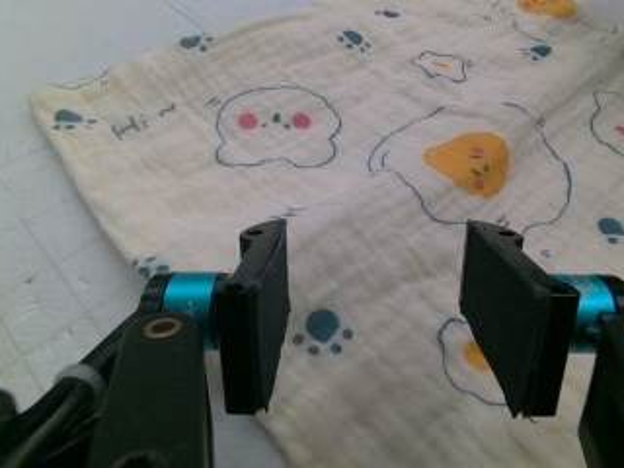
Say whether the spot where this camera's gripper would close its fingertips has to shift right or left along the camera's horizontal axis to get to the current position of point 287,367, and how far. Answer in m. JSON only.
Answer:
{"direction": "left", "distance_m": 0.023}

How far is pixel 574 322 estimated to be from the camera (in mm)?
66

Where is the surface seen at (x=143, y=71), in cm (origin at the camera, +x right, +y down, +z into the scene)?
(-8.2, -7.9, 21.0)

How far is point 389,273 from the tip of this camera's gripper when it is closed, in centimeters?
3.7

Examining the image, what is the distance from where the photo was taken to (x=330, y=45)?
0.228m

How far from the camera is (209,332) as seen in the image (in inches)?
3.07

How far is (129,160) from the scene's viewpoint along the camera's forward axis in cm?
17.5

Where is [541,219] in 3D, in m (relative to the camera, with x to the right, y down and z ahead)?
(0.091, -0.006, 0.163)

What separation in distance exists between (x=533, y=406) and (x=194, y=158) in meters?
0.150

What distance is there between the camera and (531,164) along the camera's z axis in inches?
7.09

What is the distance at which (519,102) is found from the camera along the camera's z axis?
0.206 meters

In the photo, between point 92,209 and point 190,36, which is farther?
point 190,36

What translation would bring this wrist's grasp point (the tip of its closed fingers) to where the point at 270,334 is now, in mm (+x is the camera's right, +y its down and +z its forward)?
(-24, 12, -32)

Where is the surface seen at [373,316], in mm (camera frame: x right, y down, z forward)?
(20, 27, 138)

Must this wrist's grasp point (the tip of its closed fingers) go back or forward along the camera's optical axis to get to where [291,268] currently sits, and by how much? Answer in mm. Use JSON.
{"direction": "forward", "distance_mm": 35}

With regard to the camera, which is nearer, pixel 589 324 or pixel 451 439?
pixel 589 324

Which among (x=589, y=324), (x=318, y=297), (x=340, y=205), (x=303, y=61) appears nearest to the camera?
(x=589, y=324)

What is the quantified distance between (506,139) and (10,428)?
19.7 cm

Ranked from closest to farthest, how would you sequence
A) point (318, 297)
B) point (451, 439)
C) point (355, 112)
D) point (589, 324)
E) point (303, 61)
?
point (589, 324)
point (451, 439)
point (318, 297)
point (355, 112)
point (303, 61)

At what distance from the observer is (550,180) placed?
175 millimetres

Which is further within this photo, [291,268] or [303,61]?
[303,61]

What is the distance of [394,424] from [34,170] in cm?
16.3

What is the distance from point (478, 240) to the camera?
0.092 m

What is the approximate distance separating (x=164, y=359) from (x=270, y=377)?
0.94 inches

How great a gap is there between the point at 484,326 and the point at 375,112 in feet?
0.443

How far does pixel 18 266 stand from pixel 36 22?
157 millimetres

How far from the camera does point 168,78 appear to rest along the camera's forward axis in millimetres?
207
